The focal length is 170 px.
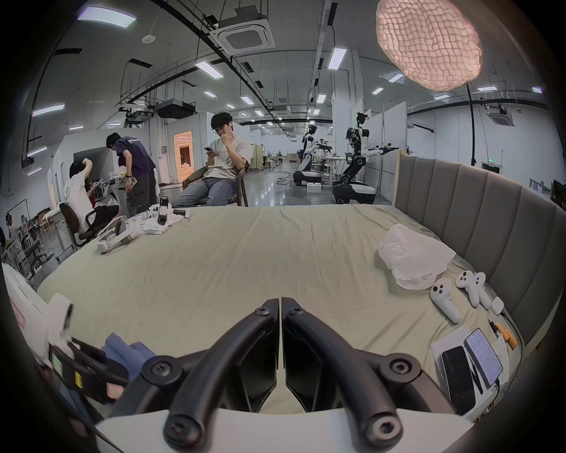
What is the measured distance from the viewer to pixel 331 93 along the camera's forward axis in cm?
495.0

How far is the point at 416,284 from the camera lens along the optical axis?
333 mm

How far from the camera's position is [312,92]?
5.542m

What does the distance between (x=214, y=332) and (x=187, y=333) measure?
59mm

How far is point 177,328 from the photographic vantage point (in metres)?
0.267

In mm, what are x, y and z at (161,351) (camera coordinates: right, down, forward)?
(-239, 244, 208)

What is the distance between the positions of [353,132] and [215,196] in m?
2.232

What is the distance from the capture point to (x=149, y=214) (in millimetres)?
817

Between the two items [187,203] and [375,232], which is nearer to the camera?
[375,232]

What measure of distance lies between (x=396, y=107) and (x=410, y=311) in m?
3.117

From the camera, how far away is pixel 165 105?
163.67 inches

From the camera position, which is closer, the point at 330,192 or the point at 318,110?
the point at 330,192

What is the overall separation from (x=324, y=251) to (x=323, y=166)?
4351mm

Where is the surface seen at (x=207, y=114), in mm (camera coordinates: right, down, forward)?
(-3163, -4665, 5479)

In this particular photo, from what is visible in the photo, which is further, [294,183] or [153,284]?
[294,183]

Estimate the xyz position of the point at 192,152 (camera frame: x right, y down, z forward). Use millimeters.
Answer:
(-3906, -3191, 6099)

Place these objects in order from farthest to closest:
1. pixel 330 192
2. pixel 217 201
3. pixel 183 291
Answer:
pixel 330 192 → pixel 217 201 → pixel 183 291

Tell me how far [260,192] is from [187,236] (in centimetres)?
319.1

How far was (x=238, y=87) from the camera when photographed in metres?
5.221

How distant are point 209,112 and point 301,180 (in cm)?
583.9

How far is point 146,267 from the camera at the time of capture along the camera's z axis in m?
0.441

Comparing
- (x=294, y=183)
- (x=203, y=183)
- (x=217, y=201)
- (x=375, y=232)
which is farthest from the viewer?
(x=294, y=183)

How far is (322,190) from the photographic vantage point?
3.527 meters
